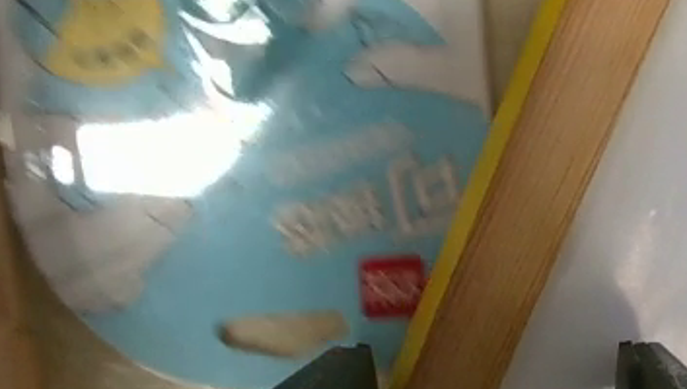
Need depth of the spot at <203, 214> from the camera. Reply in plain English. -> Measured from the camera, the spot at <203, 214> is 0.150 meters away.
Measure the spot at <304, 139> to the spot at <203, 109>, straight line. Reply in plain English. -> The direct distance between the spot at <304, 139> and the spot at <203, 109> works out to 0.017 meters.
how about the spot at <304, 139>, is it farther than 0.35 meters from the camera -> Nope
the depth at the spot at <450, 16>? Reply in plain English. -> Seen from the camera, the spot at <450, 16> lies at a depth of 0.139 meters.
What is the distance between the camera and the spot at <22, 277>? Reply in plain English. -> The spot at <22, 277> lies at roughly 0.157 meters from the camera.
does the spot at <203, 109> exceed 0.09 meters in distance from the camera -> Yep
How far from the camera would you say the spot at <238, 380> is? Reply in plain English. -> The distance from the camera to the spot at <238, 380> is 0.158 meters.
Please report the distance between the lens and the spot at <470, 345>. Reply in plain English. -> The spot at <470, 345> is at a depth of 0.141 meters.
